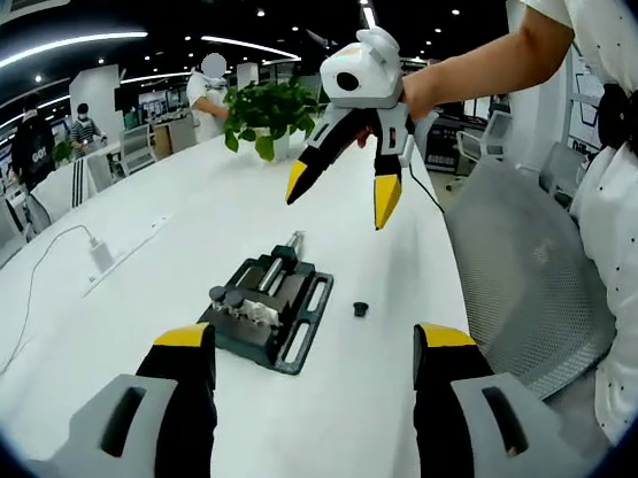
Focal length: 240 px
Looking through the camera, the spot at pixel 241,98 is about 66.8 cm away.
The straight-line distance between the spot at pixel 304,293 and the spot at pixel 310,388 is 12.0 cm.
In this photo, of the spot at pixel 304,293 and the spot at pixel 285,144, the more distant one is the spot at pixel 285,144.
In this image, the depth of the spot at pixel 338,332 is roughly 26.0 cm.
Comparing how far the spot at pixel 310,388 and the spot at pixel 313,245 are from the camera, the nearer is the spot at pixel 310,388.
